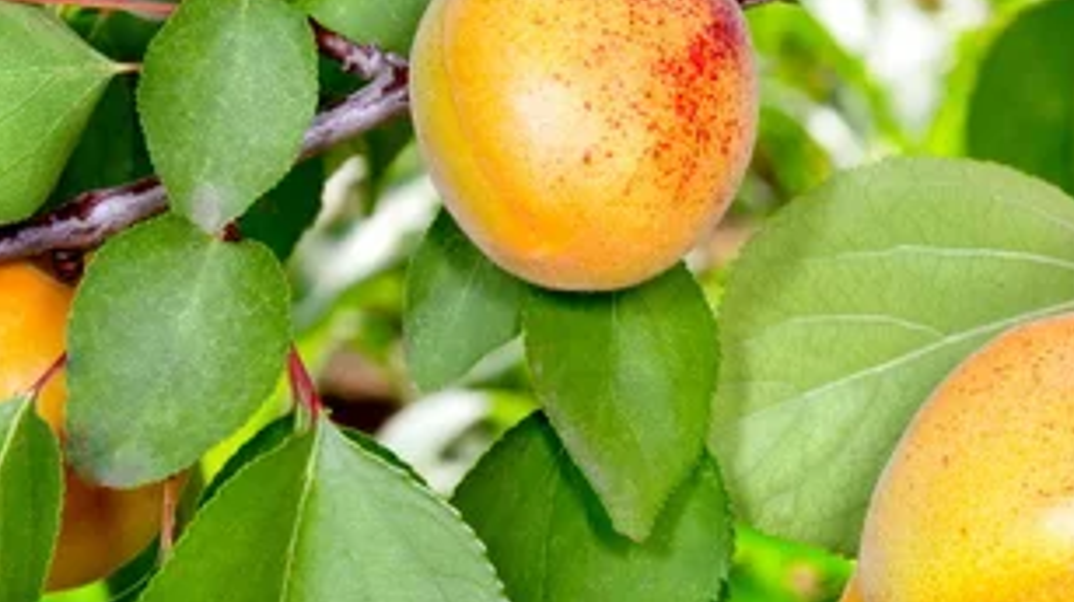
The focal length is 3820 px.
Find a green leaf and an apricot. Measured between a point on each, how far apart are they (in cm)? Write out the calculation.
Green leaf: at (876, 323), depth: about 45.5 cm
Apricot: at (1061, 509), depth: about 39.8 cm
Difference across the image: about 2.6 cm
Depth difference = 45.5 - 39.8 = 5.7 cm
Distance = sqrt(difference across the image^2 + depth difference^2) = sqrt(2.6^2 + 5.7^2) = 6.3 cm
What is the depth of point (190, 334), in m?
0.394
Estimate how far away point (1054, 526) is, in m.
0.398
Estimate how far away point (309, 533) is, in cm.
40.3
